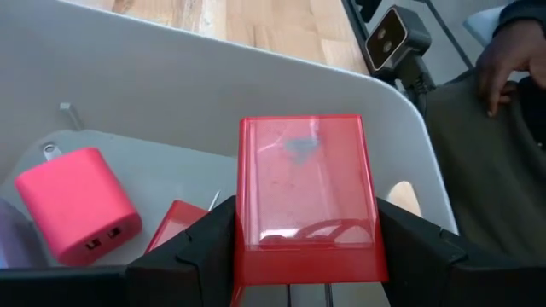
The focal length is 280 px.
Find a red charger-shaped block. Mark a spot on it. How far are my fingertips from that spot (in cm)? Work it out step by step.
Where the fingertips would meet: at (300, 205), depth ~ 11.0 cm
Red charger-shaped block: at (76, 200), depth ~ 10.8 cm
Ahead = object depth - fingertip depth = 10.8 - 11.0 = -0.2 cm
Right of the fingertips ~ -8.9 cm
Down from the fingertips ~ -0.2 cm
Straight-line distance = sqrt(ahead**2 + right**2 + down**2) = sqrt((-0.2)**2 + (-8.9)**2 + (-0.2)**2) = 8.9 cm
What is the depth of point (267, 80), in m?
0.125
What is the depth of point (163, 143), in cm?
17.5
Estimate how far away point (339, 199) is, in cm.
8.5
